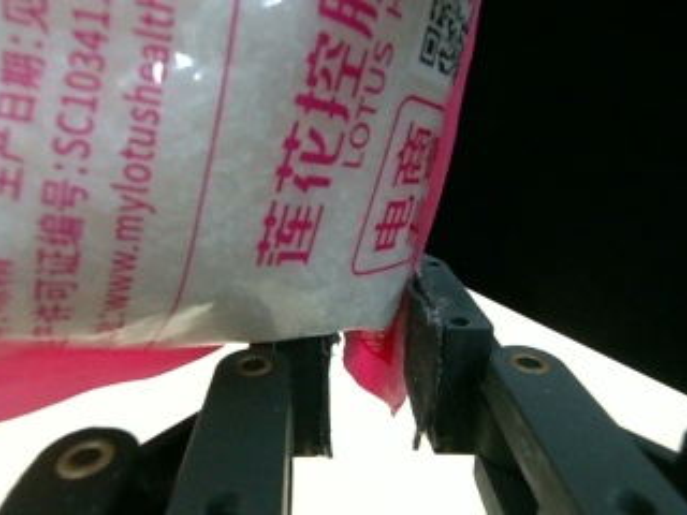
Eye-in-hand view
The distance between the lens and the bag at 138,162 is 5.3 cm.
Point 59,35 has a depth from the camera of 4.6 cm.
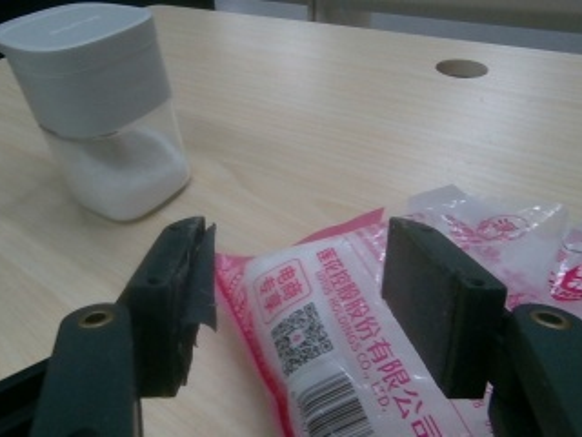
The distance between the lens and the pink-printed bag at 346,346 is 13.4 cm.
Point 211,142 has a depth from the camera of 32.9 cm.
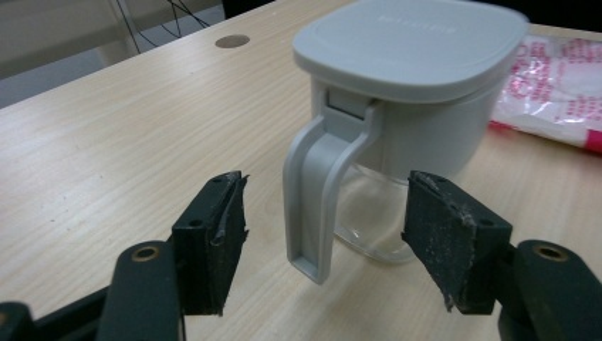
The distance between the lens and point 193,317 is 15.6 cm.
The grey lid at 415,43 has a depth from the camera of 11.2 cm.
